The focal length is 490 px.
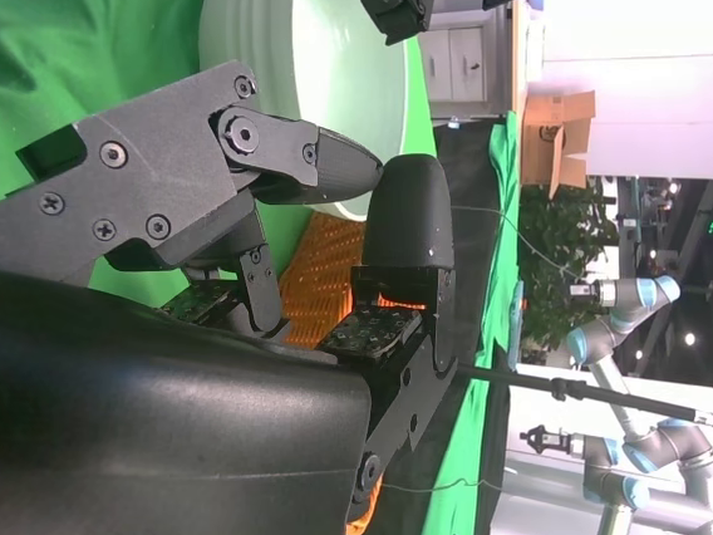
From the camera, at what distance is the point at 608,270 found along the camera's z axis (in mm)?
4166

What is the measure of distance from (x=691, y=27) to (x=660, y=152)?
620 millimetres

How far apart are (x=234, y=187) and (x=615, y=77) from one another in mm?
2426

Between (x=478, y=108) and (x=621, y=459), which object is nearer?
(x=621, y=459)

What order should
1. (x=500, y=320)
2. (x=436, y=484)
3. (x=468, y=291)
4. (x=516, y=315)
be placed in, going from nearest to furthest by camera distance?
1. (x=436, y=484)
2. (x=468, y=291)
3. (x=500, y=320)
4. (x=516, y=315)

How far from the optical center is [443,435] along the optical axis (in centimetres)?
88.3

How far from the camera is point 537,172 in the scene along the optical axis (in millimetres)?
2259

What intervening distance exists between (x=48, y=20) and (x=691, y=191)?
204.20 inches

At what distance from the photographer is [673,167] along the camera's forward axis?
7.727 ft

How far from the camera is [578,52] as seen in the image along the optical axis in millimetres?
2047

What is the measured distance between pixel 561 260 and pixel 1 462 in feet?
13.858

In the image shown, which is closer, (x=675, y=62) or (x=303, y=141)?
(x=303, y=141)

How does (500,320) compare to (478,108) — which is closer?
(500,320)

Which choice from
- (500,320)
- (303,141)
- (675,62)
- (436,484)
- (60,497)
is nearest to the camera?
(60,497)

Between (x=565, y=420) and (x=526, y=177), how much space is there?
1.247 m

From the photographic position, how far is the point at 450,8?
6.224 feet

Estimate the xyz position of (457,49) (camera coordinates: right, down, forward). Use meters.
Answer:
(0.419, -0.903, 2.002)

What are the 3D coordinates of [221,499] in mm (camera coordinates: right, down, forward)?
(-21, 36, 77)

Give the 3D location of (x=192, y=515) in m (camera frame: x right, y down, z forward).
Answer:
(-0.025, 0.037, 0.074)

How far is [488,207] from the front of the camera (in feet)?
3.768

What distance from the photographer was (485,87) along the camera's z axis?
207.5cm

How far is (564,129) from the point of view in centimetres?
213.9

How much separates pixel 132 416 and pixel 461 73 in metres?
2.222
